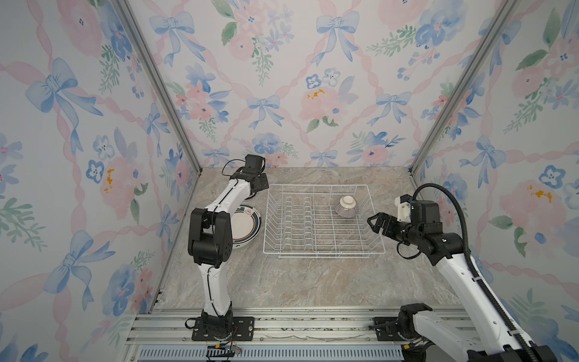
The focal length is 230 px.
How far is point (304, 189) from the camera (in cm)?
113.9
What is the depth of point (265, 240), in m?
0.842
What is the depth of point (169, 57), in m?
0.828
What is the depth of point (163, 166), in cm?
94.7
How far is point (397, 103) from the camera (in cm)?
96.9
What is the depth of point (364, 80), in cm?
89.5
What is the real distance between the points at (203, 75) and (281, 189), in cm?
59.3
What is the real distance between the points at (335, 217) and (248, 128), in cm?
58.2
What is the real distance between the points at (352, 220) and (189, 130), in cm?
87.4
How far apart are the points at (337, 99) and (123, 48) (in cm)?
77.2
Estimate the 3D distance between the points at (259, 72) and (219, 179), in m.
0.563
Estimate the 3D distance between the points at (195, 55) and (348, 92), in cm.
60.3
